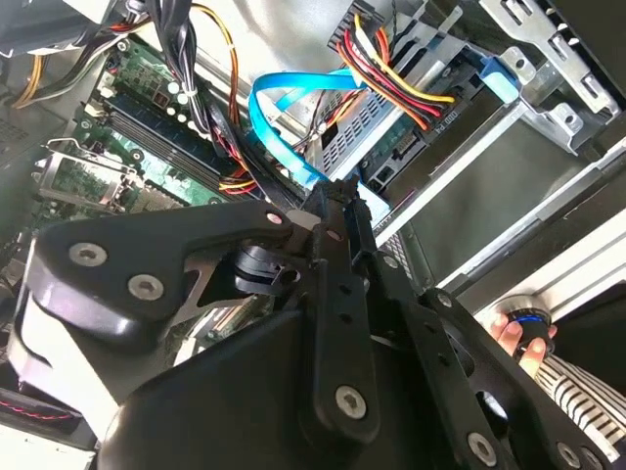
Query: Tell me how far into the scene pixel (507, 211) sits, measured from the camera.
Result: 0.223m
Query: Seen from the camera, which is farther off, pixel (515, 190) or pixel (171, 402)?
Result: Pixel (515, 190)
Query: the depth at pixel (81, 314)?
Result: 0.064m
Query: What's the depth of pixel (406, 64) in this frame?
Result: 0.200m
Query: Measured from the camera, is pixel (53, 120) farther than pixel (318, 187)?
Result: Yes
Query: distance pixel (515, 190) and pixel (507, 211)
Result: 0.014m
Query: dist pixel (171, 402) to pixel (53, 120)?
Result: 0.331m
